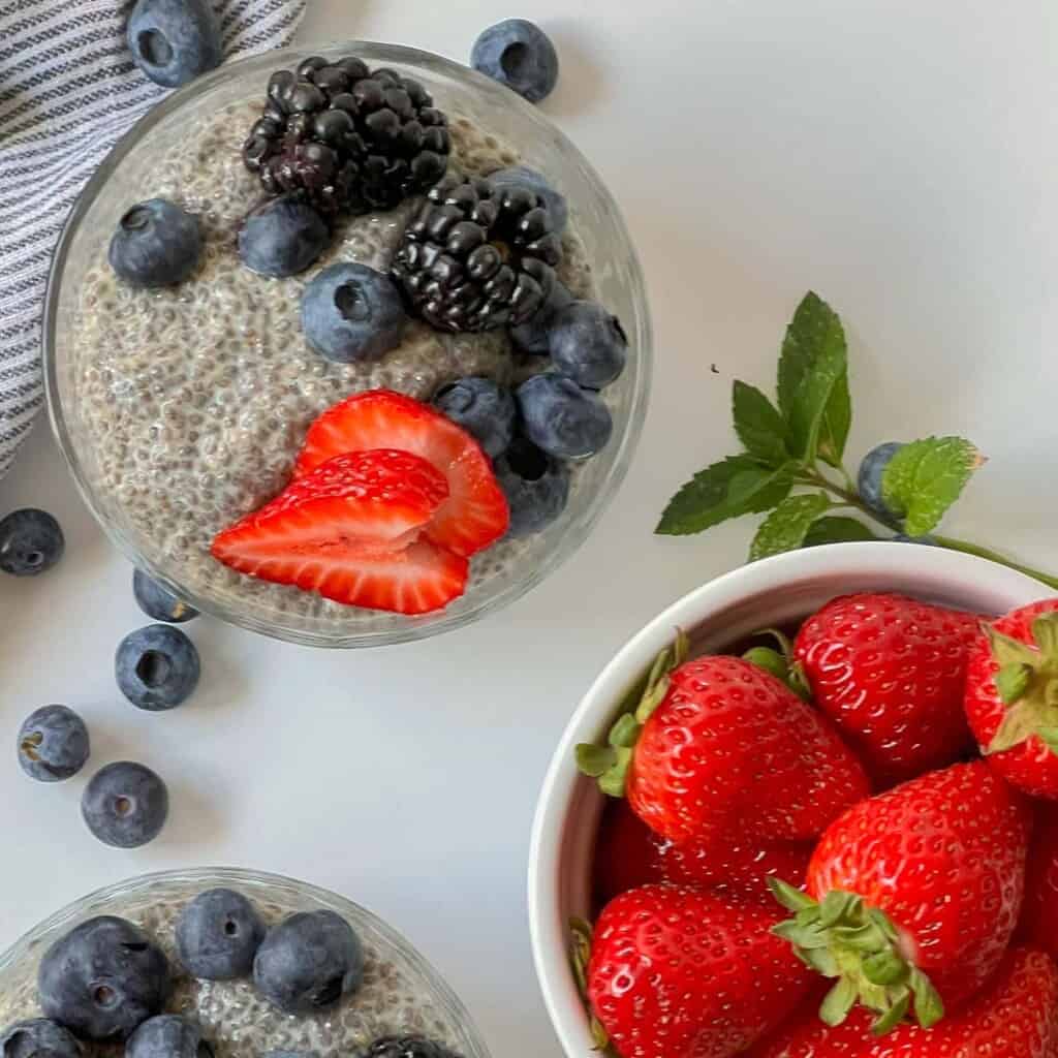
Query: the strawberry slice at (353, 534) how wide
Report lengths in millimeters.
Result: 24 millimetres
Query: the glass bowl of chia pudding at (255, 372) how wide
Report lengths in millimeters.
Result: 103 millimetres
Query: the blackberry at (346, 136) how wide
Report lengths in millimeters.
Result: 25 millimetres
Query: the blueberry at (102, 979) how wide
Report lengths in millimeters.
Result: 22 millimetres
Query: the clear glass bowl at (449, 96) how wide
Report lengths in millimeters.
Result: 105 millimetres
